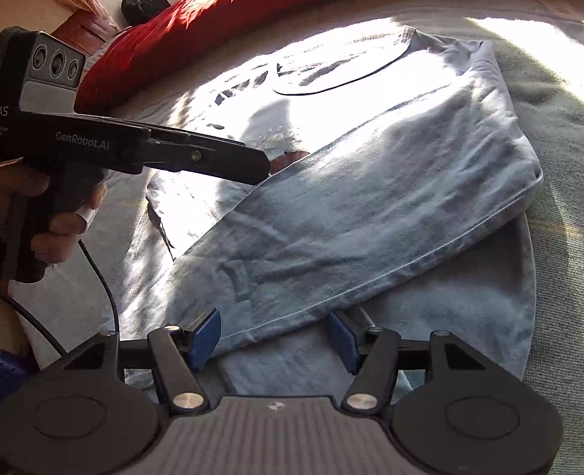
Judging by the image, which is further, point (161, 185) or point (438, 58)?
point (161, 185)

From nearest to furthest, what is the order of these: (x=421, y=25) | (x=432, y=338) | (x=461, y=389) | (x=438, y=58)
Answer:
(x=461, y=389), (x=432, y=338), (x=438, y=58), (x=421, y=25)

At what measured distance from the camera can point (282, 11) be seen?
0.473 m

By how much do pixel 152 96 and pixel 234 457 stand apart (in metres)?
0.823

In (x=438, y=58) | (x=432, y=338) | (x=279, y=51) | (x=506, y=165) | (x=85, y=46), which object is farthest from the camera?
(x=85, y=46)

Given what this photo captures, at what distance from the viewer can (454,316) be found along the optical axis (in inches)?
5.10

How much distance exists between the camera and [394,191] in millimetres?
176

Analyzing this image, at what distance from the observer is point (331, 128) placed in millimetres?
235

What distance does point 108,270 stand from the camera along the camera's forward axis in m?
0.319

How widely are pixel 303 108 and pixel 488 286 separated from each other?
0.754 feet

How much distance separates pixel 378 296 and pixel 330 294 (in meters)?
0.027

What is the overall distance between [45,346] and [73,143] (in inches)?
17.99

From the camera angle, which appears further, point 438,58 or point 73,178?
point 438,58

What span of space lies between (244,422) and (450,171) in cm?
17.6

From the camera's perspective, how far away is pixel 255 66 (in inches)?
16.15

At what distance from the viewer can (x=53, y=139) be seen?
4.03 inches

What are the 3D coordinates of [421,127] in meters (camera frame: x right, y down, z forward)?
(0.094, -0.080, 0.188)

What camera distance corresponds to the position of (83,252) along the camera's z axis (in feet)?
1.290

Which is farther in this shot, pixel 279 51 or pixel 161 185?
pixel 279 51

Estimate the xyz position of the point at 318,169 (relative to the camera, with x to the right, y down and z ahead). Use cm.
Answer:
(2.0, -5.0, 21.4)

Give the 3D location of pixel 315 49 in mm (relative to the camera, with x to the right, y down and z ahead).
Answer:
(35, -257, 344)

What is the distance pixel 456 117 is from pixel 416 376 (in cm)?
16.6

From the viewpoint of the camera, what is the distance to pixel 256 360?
0.166 meters
